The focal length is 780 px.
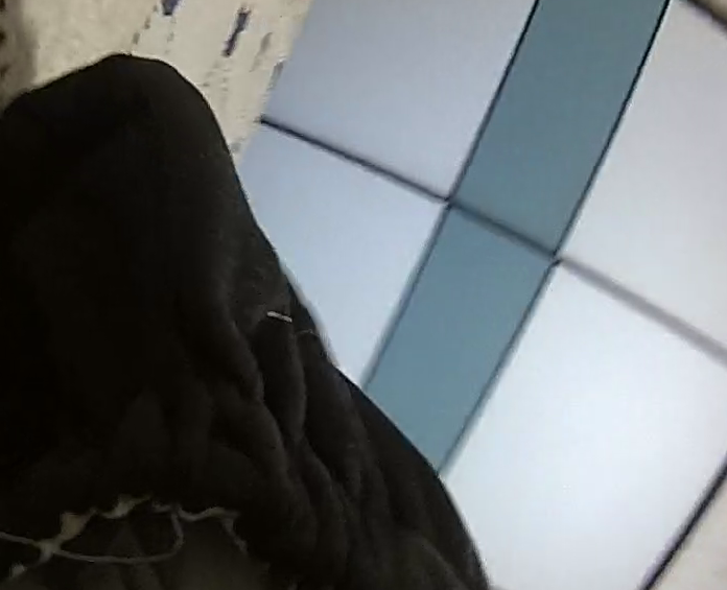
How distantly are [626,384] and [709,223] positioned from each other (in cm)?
47.3

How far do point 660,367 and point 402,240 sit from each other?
2.497 ft

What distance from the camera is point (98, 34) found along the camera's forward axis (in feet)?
1.04

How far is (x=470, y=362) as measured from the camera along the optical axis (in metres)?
1.92

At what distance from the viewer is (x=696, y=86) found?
181.2 cm

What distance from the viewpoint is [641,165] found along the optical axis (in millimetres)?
1844

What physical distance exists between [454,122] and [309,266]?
0.49m

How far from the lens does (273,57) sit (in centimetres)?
115.4

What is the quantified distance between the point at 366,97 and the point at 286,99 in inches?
7.14

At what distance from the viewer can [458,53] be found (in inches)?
69.46

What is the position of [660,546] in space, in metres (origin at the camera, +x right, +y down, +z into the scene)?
(0.890, 0.678, 2.064)

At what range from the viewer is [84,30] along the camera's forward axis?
29.4 centimetres

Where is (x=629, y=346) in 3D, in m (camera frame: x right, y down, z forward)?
(0.691, 0.110, 1.930)

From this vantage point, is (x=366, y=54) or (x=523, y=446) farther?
(x=523, y=446)

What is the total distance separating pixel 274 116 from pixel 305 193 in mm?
193

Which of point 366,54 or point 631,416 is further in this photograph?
point 631,416

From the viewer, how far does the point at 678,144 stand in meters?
1.84

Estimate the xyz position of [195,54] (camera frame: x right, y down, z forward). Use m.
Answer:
(-0.121, -0.188, 0.573)

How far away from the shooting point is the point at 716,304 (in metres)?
1.92

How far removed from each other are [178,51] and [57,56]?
0.24 meters
